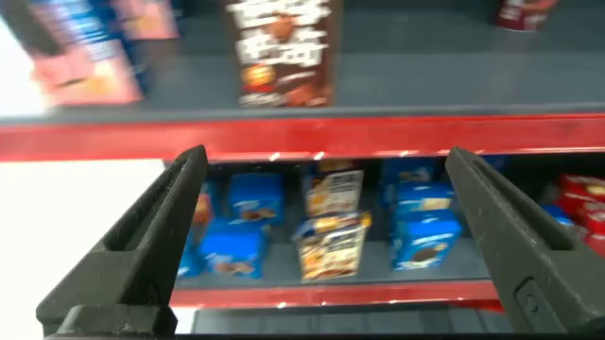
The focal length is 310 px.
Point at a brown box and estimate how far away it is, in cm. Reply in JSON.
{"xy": [283, 52], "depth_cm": 29.7}
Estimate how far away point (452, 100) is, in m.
0.322
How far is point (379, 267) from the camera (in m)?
0.647
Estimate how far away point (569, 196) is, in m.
0.625
